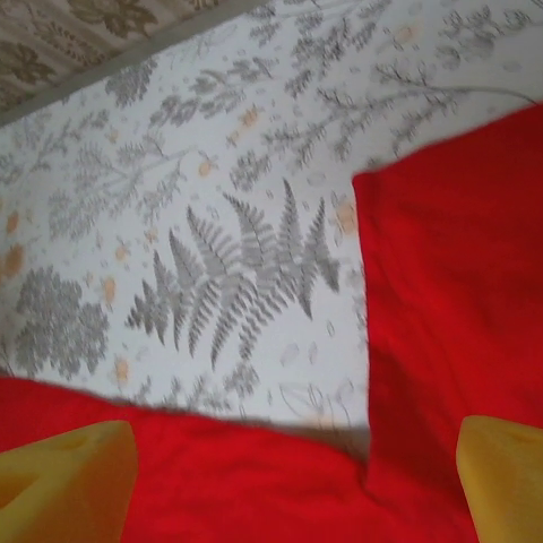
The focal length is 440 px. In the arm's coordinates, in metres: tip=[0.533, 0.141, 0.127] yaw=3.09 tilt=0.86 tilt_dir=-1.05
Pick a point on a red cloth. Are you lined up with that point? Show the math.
Red cloth: at (506, 236)
Going straight down, the gripper lands at: (431, 410)
Error right in the image ≈ 0.037 m
Error up in the image ≈ 0.068 m
Image right, in the arm's axes = (cos(yaw), sin(yaw)) = (cos(3.09), sin(3.09)) = (-0.999, 0.052)
Image up, in the arm's axes = (-sin(yaw), cos(yaw)) = (-0.052, -0.999)
Move = error right × image right + error up × image up = 0.037 × (-0.999, 0.052) + 0.068 × (-0.052, -0.999) = (-0.040, -0.066) m
Goal = tip + move = (0.533, 0.141) + (-0.040, -0.066) = (0.493, 0.075) m
Distance to move = √((-0.040)² + (-0.066)²) = 0.077 m
Lined up (within 0.02 m)? 0.077 ≥ 0.02, so no
